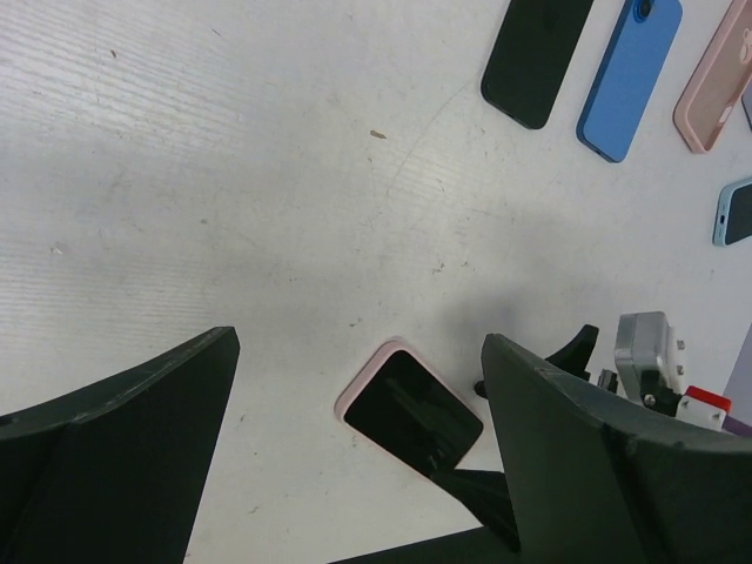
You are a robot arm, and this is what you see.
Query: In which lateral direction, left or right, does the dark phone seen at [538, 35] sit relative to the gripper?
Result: right
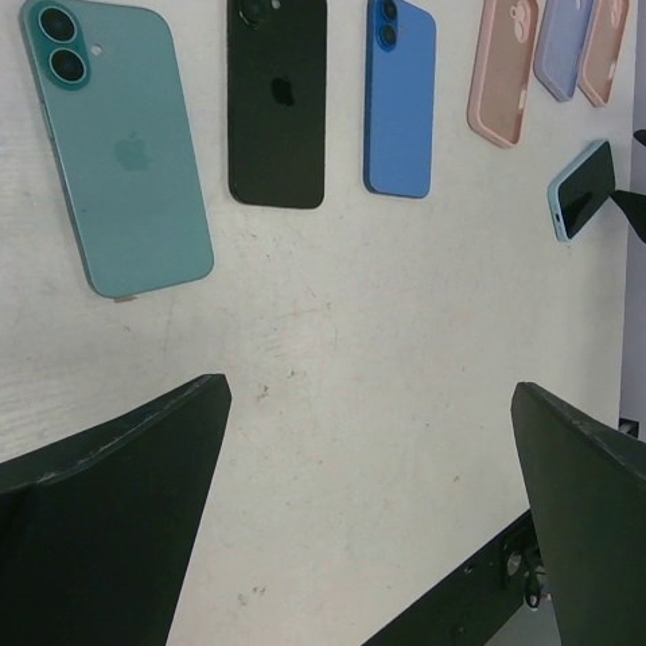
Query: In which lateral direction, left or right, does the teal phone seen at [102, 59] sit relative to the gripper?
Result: left
